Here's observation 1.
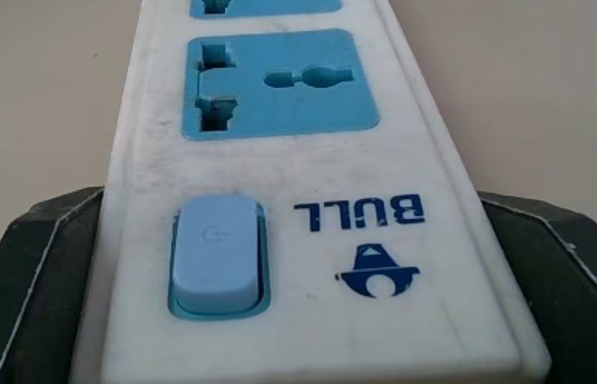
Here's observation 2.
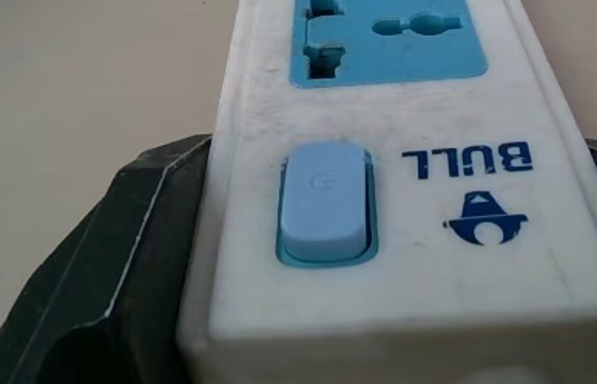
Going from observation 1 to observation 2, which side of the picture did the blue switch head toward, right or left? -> Right.
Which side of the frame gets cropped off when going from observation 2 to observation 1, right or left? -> Left.
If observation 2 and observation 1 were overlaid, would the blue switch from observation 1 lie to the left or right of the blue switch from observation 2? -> Left.
